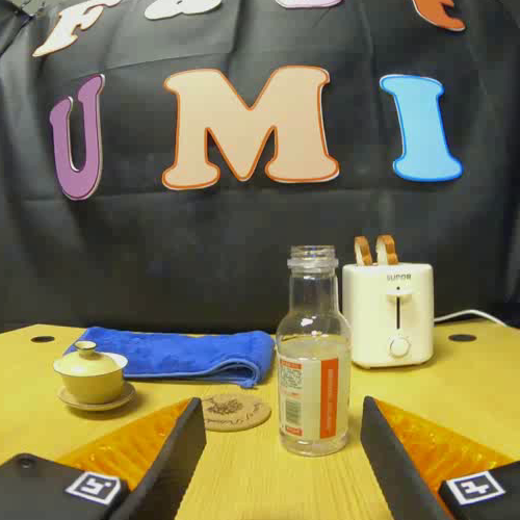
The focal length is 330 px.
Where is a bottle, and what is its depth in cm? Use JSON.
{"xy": [314, 367], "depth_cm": 25.7}
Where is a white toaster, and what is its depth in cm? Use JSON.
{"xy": [389, 313], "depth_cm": 48.1}
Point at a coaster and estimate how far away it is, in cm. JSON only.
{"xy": [235, 411], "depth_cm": 36.7}
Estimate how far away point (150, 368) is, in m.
0.465
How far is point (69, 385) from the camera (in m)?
0.308
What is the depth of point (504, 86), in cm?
65.5
